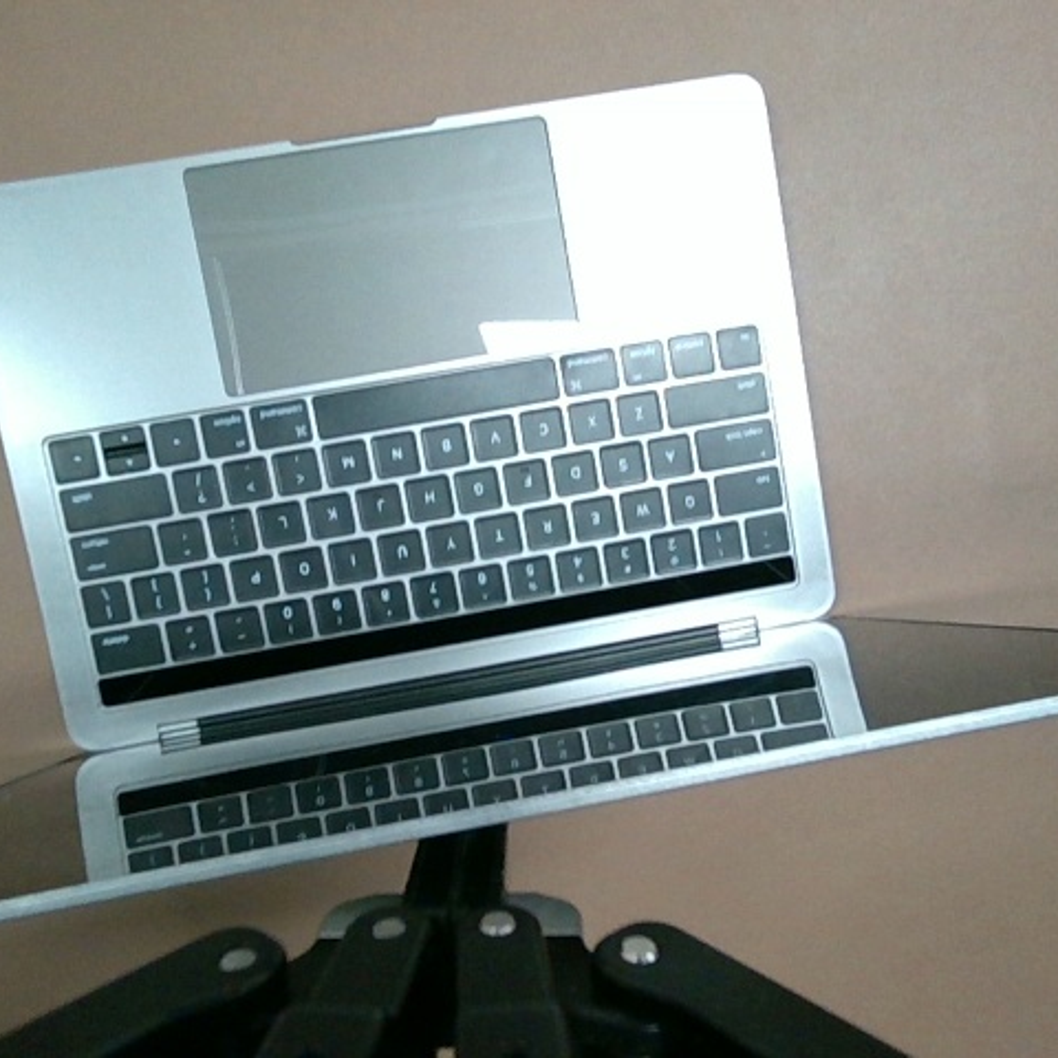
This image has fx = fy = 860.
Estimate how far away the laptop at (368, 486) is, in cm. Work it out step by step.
Physical span ≈ 30.2 cm
Edge pixels: (26, 540), (808, 418)
Span in pixels = √((808 − 26)² + (540 − 418)²) = 791 px
Distance = focal length × physical span ÷ span in pixels = 860 × 30.2 ÷ 791 = 32.8 cm
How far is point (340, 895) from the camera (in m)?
0.341
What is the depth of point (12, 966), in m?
0.333
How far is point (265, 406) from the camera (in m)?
0.319
